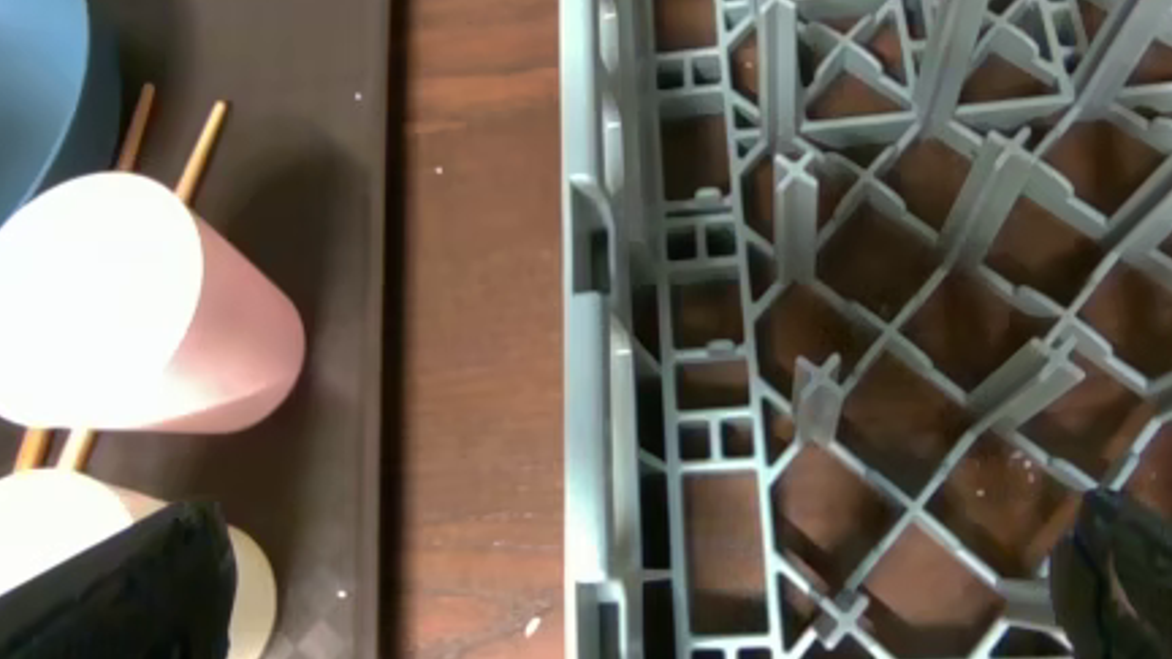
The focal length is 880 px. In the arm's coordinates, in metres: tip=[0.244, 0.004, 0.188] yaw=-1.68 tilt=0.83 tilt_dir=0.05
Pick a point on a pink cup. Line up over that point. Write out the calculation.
Pink cup: pixel (131, 332)
Going straight down, the gripper lands at: (744, 593)
Gap right in the picture ≈ -0.162 m
Gap up in the picture ≈ 0.067 m
Picture right, in the arm's axes = (cos(yaw), sin(yaw)) = (cos(-1.68), sin(-1.68)) = (-0.109, -0.994)
Picture up, in the arm's axes = (-sin(yaw), cos(yaw)) = (0.994, -0.109)
Move = gap right × picture right + gap up × picture up = -0.162 × (-0.109, -0.994) + 0.067 × (0.994, -0.109) = (0.084, 0.154) m
Goal = tip + move = (0.244, 0.004) + (0.084, 0.154) = (0.328, 0.158) m
Distance to move = √(0.084² + 0.154²) = 0.175 m
Lined up before the move (within 0.02 m)? 0.175 ≥ 0.02, so no
